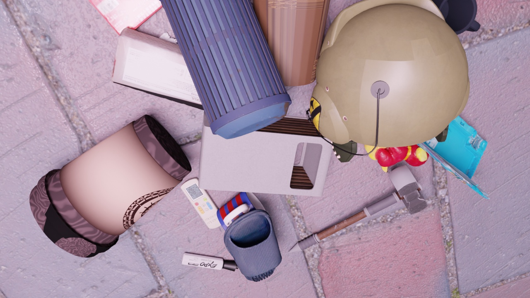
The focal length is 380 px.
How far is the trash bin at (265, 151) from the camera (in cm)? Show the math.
Edge pixels: (200, 152), (330, 159)
Real size across the line of sight ~ 24.4 cm
Size in the image = sqrt((330 - 200)**2 + (159 - 152)**2) = 130 px
Distance from the camera = focal length * real size / size in the image = 380 * 24.4 / 130 = 71.3 cm
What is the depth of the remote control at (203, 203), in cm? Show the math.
Edge pixels: (187, 181), (219, 227)
Real size across the line of sight ~ 11.7 cm
Size in the image = sqrt((219 - 187)**2 + (227 - 181)**2) = 56 px
Distance from the camera = focal length * real size / size in the image = 380 * 11.7 / 56 = 79.4 cm
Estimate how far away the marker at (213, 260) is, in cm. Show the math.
Edge pixels: (182, 258), (237, 266)
Real size across the line of sight ~ 12.4 cm
Size in the image = sqrt((237 - 182)**2 + (266 - 258)**2) = 56 px
Distance from the camera = focal length * real size / size in the image = 380 * 12.4 / 56 = 84.1 cm
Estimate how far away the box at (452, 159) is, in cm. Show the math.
Edge pixels: (423, 142), (488, 198)
Real size across the line of sight ~ 16.7 cm
Size in the image = sqrt((488 - 423)**2 + (198 - 142)**2) = 86 px
Distance from the camera = focal length * real size / size in the image = 380 * 16.7 / 86 = 73.8 cm
